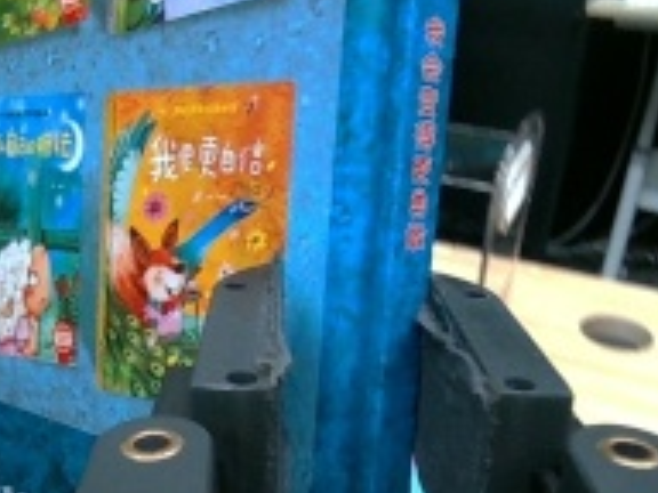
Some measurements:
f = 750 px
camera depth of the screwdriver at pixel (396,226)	not in this picture
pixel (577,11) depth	1.672 m
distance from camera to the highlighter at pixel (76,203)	not in frame
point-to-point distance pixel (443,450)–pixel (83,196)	0.079 m
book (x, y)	(77,66)
